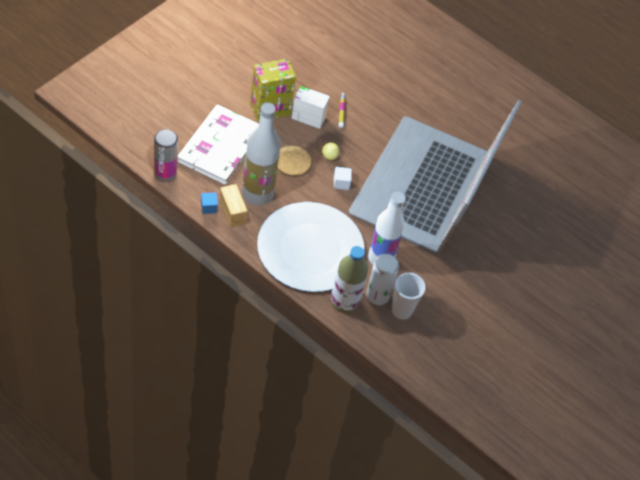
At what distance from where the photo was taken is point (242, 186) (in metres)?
2.881

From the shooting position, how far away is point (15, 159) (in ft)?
7.920

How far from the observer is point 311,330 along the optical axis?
12.153 ft

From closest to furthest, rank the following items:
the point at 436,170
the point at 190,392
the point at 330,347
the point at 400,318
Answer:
the point at 190,392 → the point at 400,318 → the point at 436,170 → the point at 330,347

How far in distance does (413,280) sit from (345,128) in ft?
1.685

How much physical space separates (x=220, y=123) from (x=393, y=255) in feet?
1.795

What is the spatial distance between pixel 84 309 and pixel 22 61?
176.0 centimetres

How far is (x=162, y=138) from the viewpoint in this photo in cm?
279.6

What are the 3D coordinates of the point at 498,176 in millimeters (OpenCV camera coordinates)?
(433, -154, 3019)

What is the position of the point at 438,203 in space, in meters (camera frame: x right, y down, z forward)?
(0.279, -0.086, 2.934)

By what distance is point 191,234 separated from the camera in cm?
385.1

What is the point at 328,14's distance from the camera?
3266mm

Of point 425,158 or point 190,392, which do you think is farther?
point 425,158

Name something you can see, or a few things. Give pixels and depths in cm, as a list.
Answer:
- book (218, 144): 295.1 cm

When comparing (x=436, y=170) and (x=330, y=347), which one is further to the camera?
(x=330, y=347)

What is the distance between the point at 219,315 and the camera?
221.5cm

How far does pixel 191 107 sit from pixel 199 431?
83.2 centimetres

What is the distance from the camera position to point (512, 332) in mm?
2768
